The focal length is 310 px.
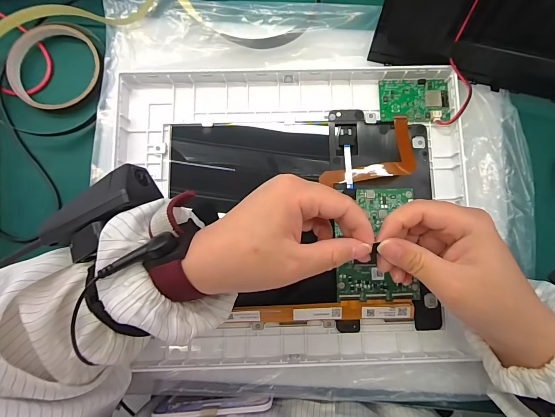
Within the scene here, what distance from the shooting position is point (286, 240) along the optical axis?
0.559 ft

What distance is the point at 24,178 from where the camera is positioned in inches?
12.38

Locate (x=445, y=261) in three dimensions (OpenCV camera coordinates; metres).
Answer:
(0.101, 0.032, 0.176)

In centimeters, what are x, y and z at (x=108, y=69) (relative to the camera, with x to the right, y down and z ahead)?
(-15.8, -13.2, 31.3)

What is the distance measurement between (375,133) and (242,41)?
14.9cm

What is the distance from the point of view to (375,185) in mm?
267

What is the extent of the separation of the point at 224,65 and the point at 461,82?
219 mm

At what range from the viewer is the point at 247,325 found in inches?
10.47

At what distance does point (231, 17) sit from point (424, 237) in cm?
25.4

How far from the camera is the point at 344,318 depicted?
25.7 centimetres

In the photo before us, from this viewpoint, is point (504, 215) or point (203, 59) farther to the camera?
point (203, 59)

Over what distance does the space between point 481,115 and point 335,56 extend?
150 millimetres

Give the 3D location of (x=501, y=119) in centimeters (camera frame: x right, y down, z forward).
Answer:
(21.3, -8.4, 27.4)

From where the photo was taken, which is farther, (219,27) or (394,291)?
(219,27)

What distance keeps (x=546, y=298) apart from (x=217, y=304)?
22.4 centimetres

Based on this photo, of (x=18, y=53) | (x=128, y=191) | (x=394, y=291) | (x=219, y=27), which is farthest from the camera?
(x=18, y=53)

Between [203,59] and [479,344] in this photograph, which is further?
[203,59]

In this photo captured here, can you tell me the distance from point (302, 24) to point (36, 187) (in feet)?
0.95

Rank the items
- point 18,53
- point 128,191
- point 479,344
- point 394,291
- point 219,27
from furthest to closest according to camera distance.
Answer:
point 18,53 → point 219,27 → point 394,291 → point 479,344 → point 128,191

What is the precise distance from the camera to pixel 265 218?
0.17 metres

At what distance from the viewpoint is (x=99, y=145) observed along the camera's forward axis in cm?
30.7

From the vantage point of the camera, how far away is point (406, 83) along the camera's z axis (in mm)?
281

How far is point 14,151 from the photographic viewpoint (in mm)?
319
